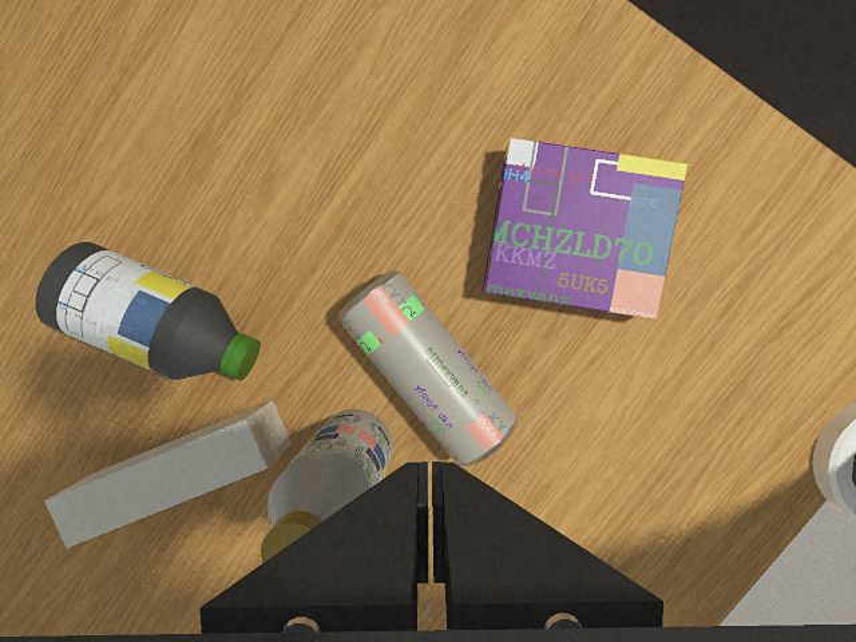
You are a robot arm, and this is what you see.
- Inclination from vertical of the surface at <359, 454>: 0°
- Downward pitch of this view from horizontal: 84°
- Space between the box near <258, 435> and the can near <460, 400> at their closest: 83 mm
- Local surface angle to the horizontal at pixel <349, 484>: 64°
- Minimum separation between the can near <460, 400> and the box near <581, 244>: 35 mm
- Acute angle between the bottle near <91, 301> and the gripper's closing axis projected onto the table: 24°
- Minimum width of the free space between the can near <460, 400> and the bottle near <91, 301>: 58 mm
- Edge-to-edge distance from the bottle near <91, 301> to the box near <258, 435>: 23 mm
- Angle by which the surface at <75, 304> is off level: 2°
